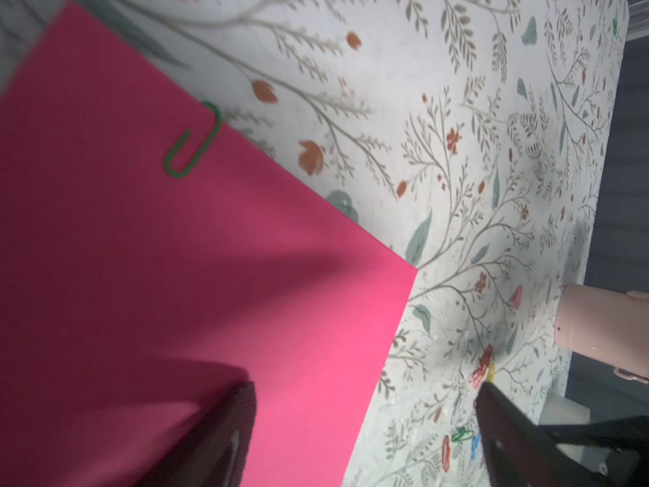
Shift needed to aim at the green paperclip located at x=191, y=142, excluding any forward motion?
[A] right: 5 cm; up: 8 cm [B] left: 5 cm; up: 8 cm [C] left: 5 cm; down: 8 cm [D] right: 5 cm; down: 8 cm
B
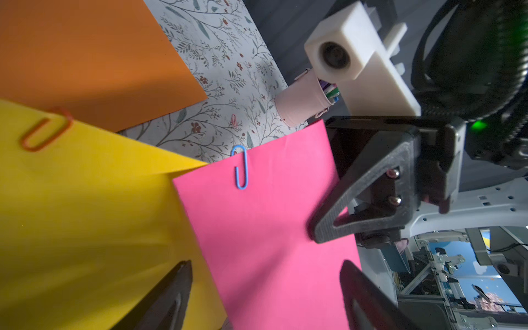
Shift needed to aim at the blue paperclip located at x=241, y=167, excluding any forward motion?
[A] left: 1 cm; down: 4 cm [B] left: 1 cm; up: 4 cm
B
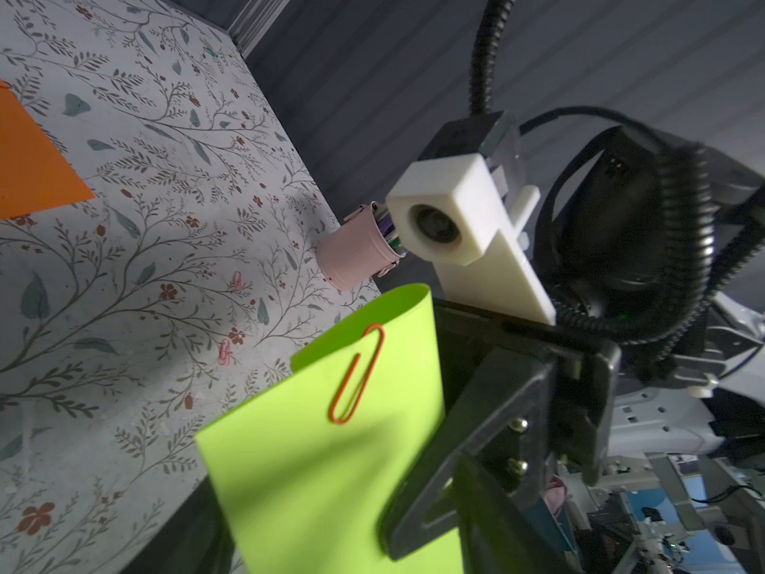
Shift needed to aim at the orange paperclip located at x=355, y=374, excluding any forward motion?
[A] right: 0 cm; up: 3 cm [B] right: 0 cm; down: 3 cm
A
